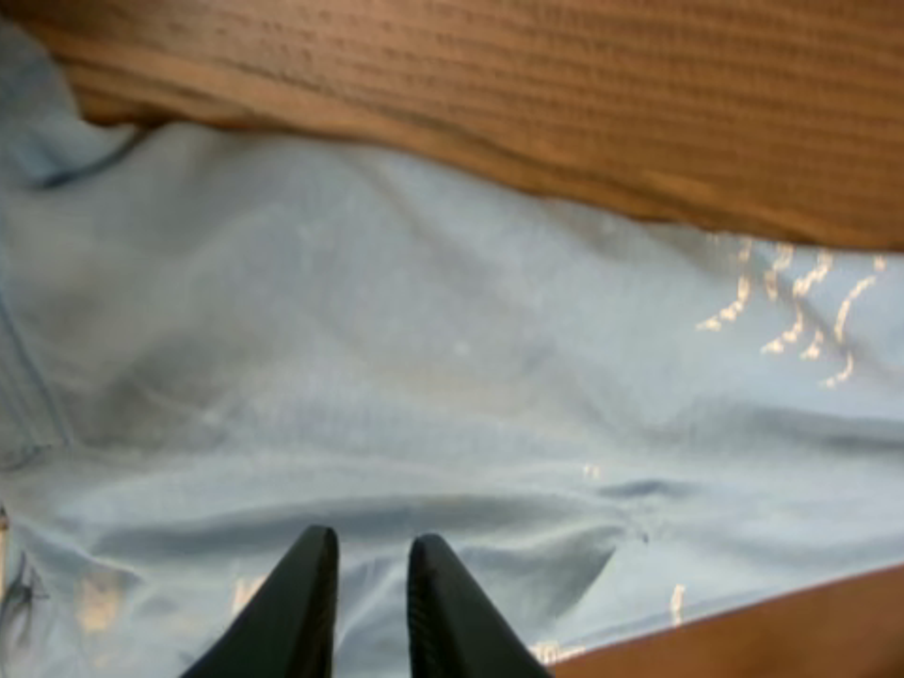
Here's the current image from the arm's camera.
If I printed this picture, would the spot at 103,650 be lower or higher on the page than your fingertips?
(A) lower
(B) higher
(A) lower

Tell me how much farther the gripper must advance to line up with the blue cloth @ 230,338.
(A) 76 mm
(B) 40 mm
(A) 76 mm

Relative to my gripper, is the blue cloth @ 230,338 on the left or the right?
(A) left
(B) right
(A) left

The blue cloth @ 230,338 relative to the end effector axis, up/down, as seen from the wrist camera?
1 mm up

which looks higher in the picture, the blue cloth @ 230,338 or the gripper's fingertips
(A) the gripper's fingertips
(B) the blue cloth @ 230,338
(B) the blue cloth @ 230,338

